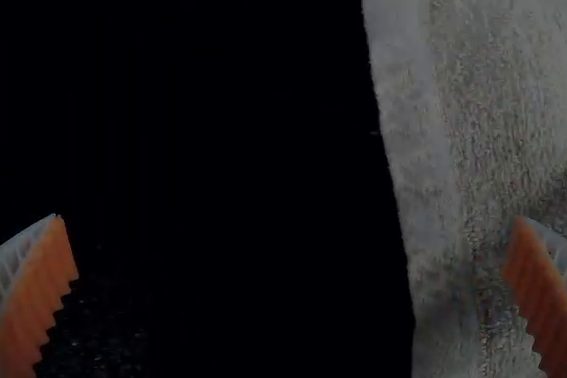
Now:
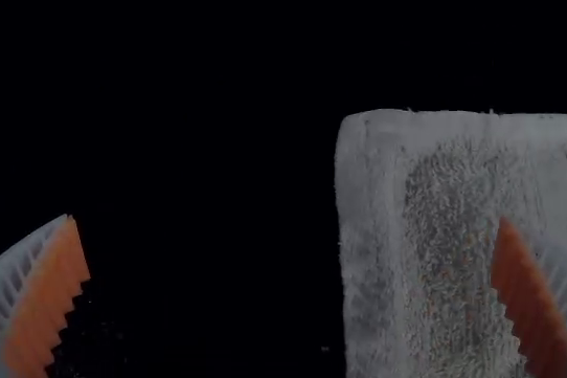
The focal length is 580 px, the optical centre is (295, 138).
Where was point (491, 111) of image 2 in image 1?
out of view
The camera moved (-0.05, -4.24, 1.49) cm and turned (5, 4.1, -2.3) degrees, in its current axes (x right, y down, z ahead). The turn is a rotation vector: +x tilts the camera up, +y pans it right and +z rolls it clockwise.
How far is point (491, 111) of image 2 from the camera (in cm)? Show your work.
Same point in image 1: out of view, so can't triangulate
Estimated depth ≈ 18.0 cm
